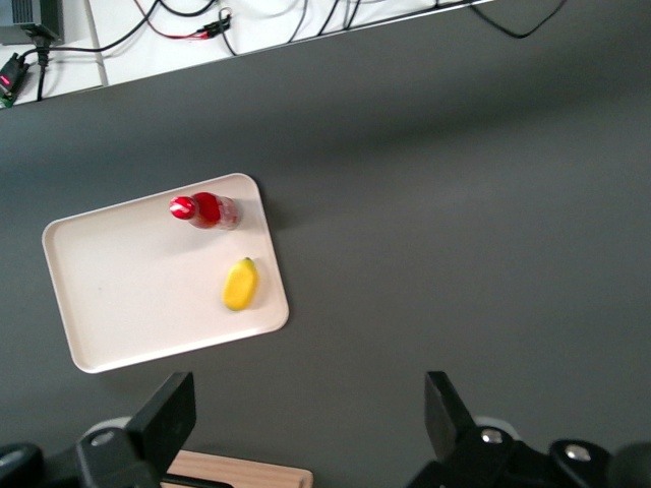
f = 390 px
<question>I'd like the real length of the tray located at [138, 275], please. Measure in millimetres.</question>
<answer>378mm.</answer>
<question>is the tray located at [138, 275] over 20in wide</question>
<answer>No.</answer>
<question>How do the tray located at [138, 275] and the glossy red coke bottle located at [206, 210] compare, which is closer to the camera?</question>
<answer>The glossy red coke bottle.</answer>
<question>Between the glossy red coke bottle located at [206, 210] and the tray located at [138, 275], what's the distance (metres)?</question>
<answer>0.244m.</answer>
